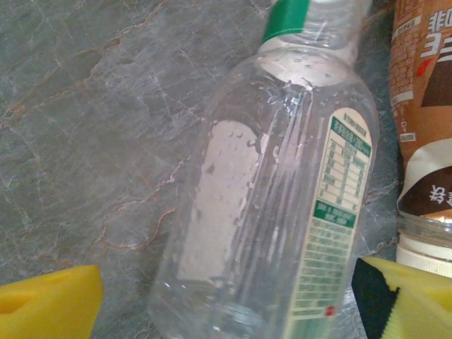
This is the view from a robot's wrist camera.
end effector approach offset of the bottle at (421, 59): 5.8 centimeters.
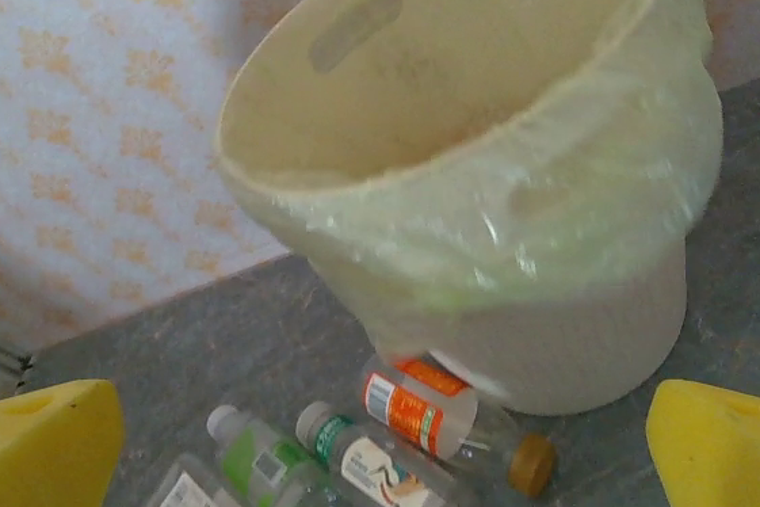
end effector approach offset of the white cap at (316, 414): 26.5 centimeters.
